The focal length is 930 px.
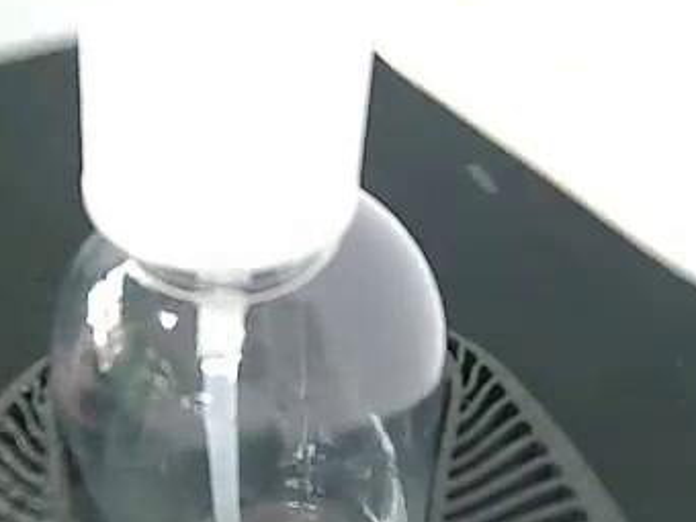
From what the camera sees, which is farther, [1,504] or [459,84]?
[459,84]

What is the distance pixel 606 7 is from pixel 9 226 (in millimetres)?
270

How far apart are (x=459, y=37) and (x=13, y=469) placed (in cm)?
41.5

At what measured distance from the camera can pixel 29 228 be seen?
34.6cm

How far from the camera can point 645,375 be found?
1.129 feet

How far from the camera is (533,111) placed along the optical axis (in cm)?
46.4

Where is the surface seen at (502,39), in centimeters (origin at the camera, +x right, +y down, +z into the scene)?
(7.7, -11.0, 46.1)

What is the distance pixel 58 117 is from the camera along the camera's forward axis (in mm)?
406

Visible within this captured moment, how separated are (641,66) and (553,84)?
4.7 cm

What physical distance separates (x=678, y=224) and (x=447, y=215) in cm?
11.3

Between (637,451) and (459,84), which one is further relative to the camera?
(459,84)

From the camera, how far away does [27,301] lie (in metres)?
0.318

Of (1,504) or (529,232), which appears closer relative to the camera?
(1,504)

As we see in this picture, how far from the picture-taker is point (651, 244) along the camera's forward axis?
1.342 feet

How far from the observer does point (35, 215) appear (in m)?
0.351

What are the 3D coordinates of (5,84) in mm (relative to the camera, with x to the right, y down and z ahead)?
(-158, -81, 420)

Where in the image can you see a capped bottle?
(254, 361)

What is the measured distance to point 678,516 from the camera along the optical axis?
304 mm
